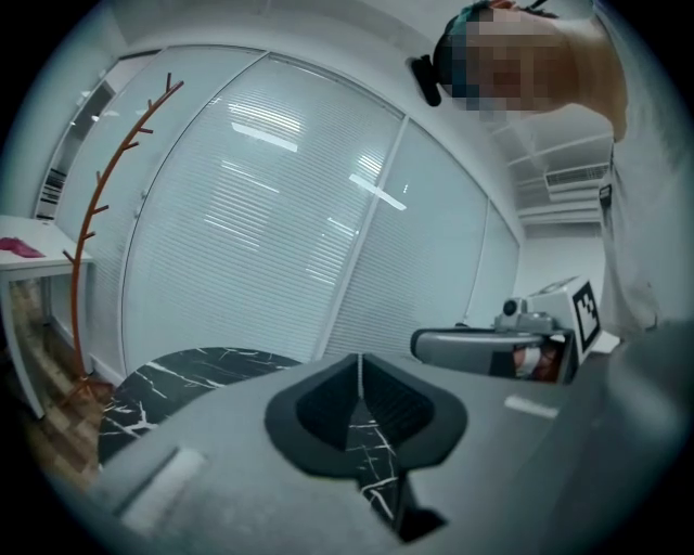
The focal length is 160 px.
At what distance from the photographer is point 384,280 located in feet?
2.930

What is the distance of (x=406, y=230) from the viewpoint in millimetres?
921

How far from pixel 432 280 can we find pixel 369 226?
57.1cm

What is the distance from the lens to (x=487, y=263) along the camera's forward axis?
51.65 inches

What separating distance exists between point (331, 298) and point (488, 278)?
5.113ft

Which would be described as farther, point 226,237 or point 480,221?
point 480,221

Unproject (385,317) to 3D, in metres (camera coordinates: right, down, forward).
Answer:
(0.202, 0.232, 0.916)

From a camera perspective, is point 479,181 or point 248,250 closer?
point 248,250

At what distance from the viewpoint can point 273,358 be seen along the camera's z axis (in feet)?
2.144

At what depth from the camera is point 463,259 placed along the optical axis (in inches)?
45.32

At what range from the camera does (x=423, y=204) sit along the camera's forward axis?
0.959m

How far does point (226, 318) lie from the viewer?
0.620 metres

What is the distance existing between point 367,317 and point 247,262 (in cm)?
64.9

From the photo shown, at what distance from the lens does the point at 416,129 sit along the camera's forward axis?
2.992 ft

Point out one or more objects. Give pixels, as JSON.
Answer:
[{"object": "coat stand", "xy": [85, 224]}]

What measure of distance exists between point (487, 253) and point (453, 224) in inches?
23.87

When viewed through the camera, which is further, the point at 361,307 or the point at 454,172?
the point at 454,172

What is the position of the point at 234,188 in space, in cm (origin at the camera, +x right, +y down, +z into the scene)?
(-51.6, -39.8, 59.0)
